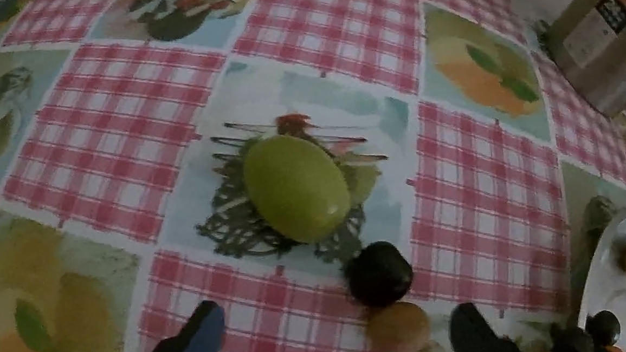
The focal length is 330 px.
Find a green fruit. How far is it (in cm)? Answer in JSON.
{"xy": [295, 184], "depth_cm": 12.9}
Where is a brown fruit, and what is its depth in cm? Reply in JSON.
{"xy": [397, 331], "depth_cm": 12.9}
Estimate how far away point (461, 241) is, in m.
0.172
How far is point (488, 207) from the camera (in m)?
0.182
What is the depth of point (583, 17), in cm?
21.0
